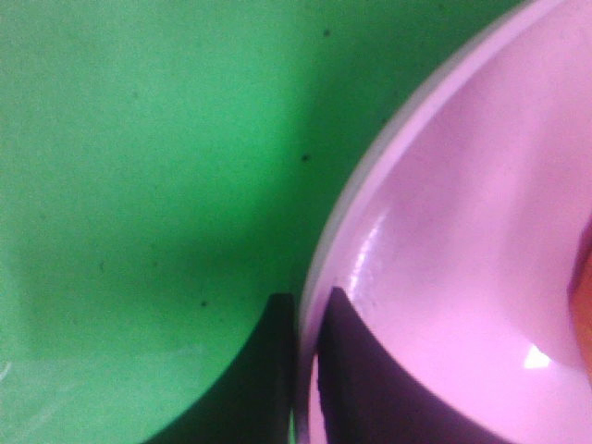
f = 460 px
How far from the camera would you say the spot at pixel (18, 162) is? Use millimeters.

It's 101 millimeters away.

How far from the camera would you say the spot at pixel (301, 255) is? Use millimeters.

It's 122 millimeters away.

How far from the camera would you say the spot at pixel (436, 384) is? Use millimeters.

It's 136 millimeters away.

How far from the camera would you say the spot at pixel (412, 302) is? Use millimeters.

It's 127 millimeters away.

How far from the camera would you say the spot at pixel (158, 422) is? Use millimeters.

It's 132 millimeters away.

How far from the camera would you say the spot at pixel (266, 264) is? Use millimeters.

It's 121 millimeters away.

